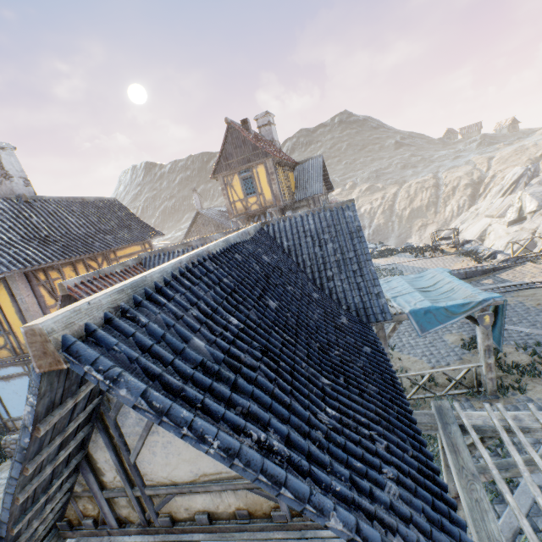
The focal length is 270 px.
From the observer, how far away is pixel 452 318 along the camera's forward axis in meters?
7.49

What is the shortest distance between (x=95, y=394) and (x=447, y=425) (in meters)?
4.69

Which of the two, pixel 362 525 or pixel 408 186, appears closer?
pixel 362 525

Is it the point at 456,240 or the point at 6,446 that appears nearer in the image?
the point at 6,446

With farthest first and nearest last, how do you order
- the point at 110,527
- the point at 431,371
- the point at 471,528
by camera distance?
1. the point at 431,371
2. the point at 110,527
3. the point at 471,528

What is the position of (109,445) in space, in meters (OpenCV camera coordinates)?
(-1.80, 1.95, 3.02)

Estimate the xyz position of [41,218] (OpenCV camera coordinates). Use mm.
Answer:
(-9677, -2192, 11406)

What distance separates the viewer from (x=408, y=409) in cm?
400

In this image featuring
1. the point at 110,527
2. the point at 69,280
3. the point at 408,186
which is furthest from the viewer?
the point at 408,186

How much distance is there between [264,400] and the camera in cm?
242

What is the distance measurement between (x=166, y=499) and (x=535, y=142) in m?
88.5

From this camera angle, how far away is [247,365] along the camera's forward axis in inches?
107

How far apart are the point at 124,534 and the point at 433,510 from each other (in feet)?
11.8

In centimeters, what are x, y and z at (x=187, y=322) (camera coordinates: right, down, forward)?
(-82, 50, 267)

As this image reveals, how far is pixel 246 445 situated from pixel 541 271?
19.4 metres

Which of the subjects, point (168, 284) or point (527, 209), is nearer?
point (168, 284)

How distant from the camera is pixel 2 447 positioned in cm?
1152

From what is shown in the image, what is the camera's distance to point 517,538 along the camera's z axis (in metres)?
4.94

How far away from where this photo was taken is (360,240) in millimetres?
7945

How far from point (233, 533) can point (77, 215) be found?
48.4ft

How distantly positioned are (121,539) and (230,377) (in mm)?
2931

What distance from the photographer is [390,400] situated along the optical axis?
13.0 feet

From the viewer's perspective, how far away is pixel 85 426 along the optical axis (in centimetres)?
291
